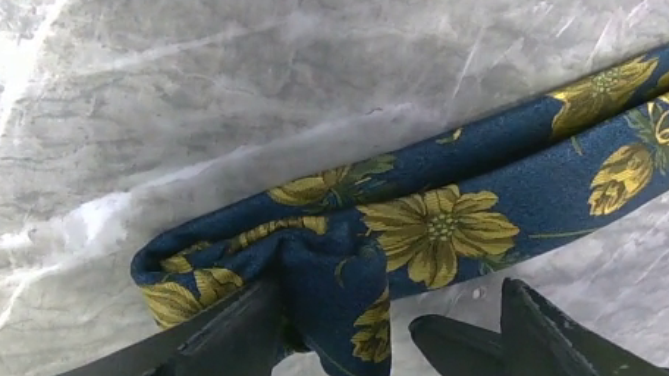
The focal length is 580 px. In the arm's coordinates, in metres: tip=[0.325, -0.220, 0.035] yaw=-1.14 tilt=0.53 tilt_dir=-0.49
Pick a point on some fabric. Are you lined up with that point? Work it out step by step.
Fabric: at (433, 215)
Spot straight below the gripper: (387, 287)
Gap right in the picture ≈ 0.019 m
Gap up in the picture ≈ 0.011 m
Picture right, in the arm's axes = (cos(yaw), sin(yaw)) = (cos(-1.14), sin(-1.14)) = (0.418, -0.909)
Picture up, in the arm's axes = (-sin(yaw), cos(yaw)) = (0.909, 0.418)
Move = gap right · picture right + gap up · picture up = 0.019 · (0.418, -0.909) + 0.011 · (0.909, 0.418) = (0.018, -0.013) m
Goal = tip + move = (0.325, -0.220) + (0.018, -0.013) = (0.343, -0.233) m
Length of the move = √(0.018² + (-0.013)²) = 0.022 m
Lined up (within 0.02 m)? 0.022 ≥ 0.02, so no
